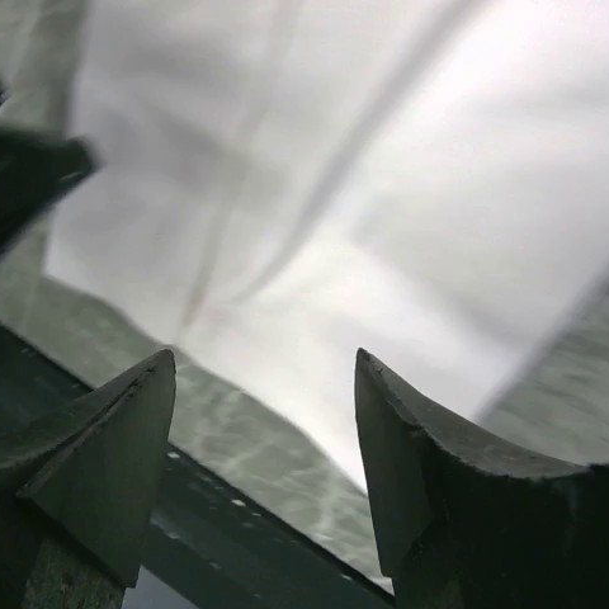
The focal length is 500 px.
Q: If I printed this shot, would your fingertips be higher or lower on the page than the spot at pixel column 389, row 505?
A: In the shot, the fingertips appear higher than the spot at pixel column 389, row 505.
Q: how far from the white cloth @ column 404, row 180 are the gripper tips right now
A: Distance from the fingertips to the white cloth: 0.110 m.
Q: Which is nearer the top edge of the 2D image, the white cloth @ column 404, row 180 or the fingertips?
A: The white cloth @ column 404, row 180 is closer to the top edge than the fingertips.
